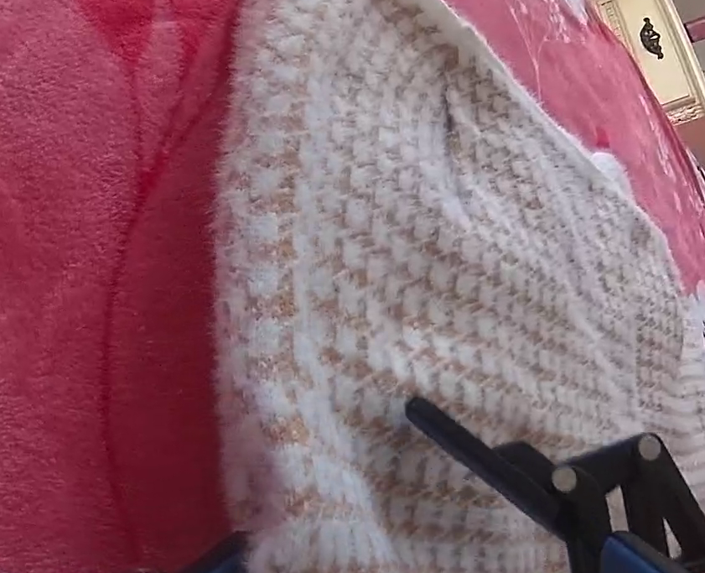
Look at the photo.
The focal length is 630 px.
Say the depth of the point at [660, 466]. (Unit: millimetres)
It's 156 millimetres away.

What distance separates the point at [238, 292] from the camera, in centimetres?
I'd say 15.9 centimetres.

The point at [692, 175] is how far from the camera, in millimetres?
Roughly 961 millimetres from the viewpoint.

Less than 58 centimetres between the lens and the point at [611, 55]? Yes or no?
No.

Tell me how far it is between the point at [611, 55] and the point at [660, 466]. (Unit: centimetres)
Estimated: 75.6 centimetres.

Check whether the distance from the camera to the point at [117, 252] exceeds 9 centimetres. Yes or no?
Yes.

